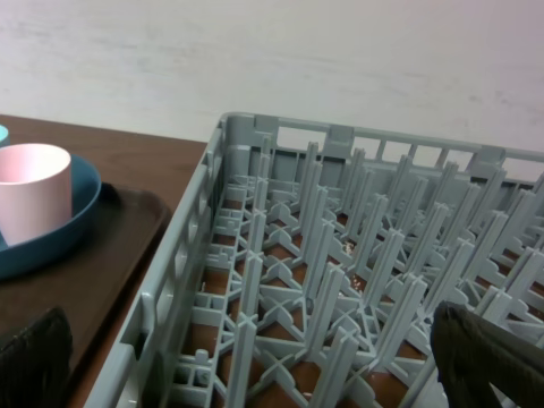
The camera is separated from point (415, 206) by 408 millimeters.
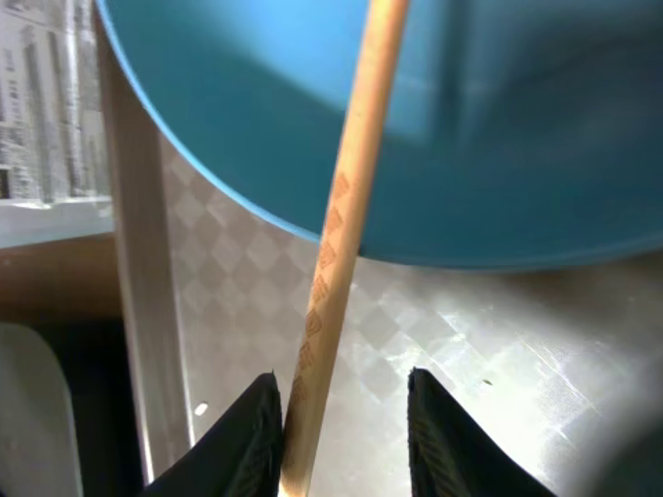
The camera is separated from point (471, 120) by 124 millimeters.
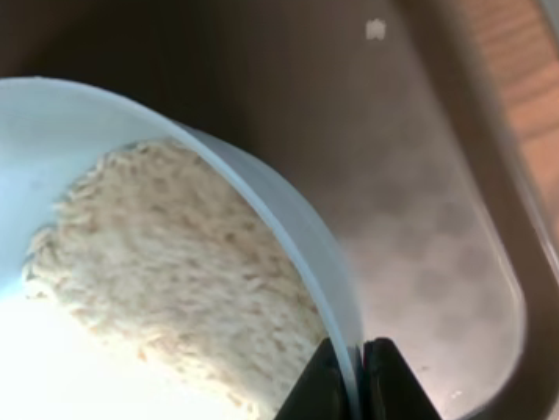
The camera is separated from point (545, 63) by 172 millimeters.
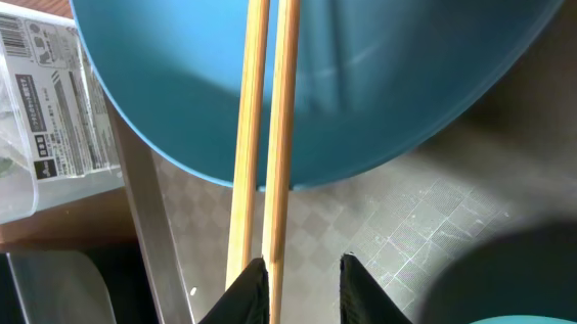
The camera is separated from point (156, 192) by 222 millimeters.
